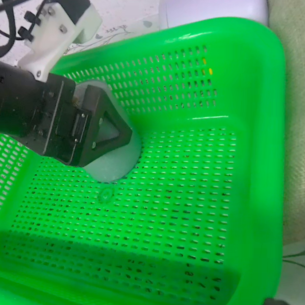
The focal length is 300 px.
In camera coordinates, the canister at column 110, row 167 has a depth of 0.342 meters.
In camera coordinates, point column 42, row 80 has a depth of 0.252 meters.
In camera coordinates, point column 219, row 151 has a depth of 0.328 meters.
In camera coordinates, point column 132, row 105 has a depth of 0.375 meters.
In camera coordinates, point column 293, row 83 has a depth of 0.231 meters.
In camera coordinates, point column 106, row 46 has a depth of 0.340 meters.
